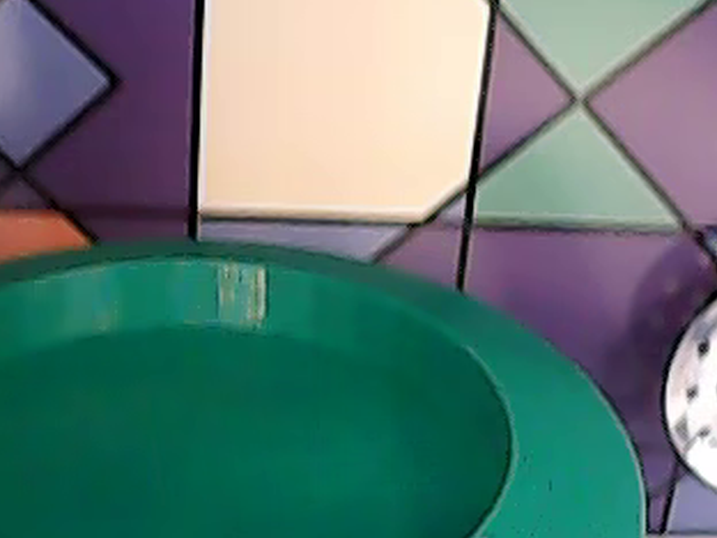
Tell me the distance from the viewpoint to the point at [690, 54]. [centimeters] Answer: Approximately 30.6 cm.
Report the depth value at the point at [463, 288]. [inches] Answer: Estimated at 12.8 in.
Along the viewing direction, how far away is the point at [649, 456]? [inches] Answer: Maybe 14.0 in.
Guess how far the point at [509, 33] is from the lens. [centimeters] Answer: About 30.0 cm from the camera.
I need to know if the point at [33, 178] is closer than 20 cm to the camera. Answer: no
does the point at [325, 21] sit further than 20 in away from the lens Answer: no
